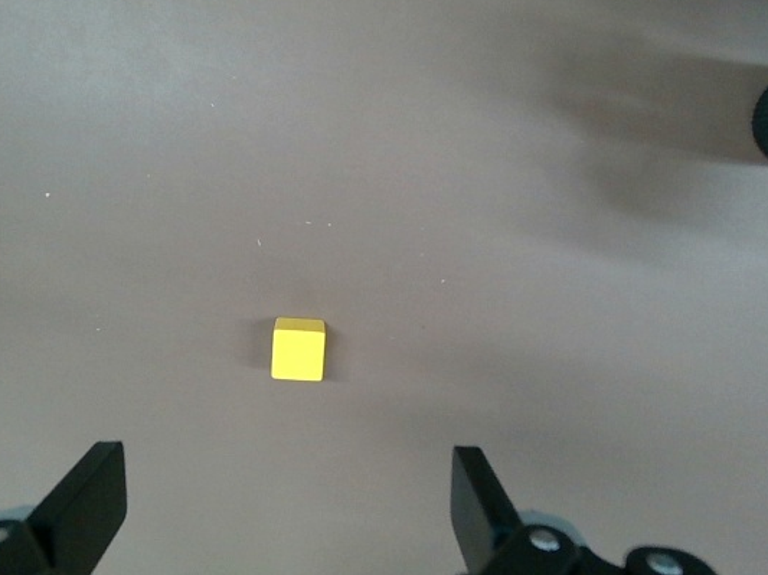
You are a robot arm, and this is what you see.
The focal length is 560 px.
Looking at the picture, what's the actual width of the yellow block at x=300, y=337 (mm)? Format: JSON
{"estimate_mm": 49}
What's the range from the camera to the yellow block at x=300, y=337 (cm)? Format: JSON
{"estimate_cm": 54.0}
